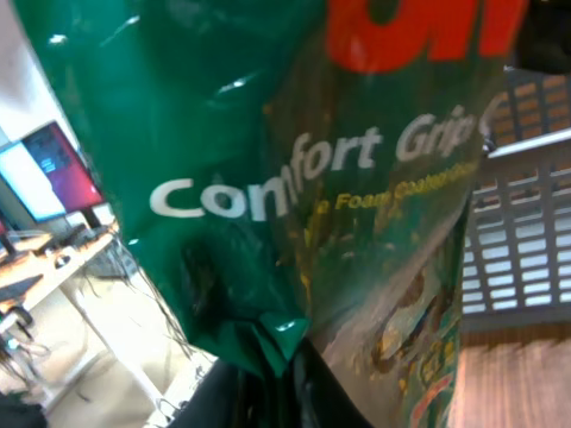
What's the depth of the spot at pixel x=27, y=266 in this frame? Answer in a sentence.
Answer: In this image, the depth of the spot at pixel x=27, y=266 is roughly 154.1 cm.
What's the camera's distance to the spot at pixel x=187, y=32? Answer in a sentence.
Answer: The estimated depth of the spot at pixel x=187, y=32 from the camera is 6.0 cm.
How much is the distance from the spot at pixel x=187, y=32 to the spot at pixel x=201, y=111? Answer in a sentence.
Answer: The vector from the spot at pixel x=187, y=32 to the spot at pixel x=201, y=111 has a length of 1.2 cm.
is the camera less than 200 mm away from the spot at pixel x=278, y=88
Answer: yes
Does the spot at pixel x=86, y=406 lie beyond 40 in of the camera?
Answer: yes
